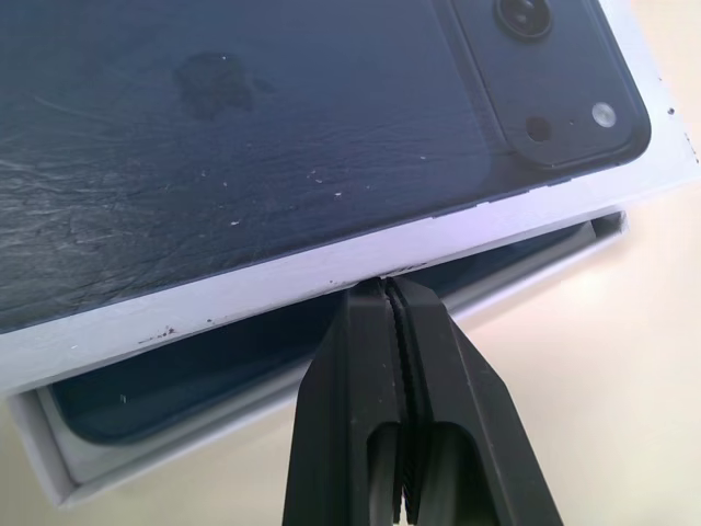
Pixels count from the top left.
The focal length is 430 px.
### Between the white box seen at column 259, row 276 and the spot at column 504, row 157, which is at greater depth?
spot at column 504, row 157

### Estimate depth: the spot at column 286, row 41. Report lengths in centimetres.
10.2

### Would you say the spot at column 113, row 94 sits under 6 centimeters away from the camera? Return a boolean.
false

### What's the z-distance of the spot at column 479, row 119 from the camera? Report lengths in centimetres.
11.0

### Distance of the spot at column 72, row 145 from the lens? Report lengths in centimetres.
8.8

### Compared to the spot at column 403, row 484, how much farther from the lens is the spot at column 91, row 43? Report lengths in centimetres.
2.7

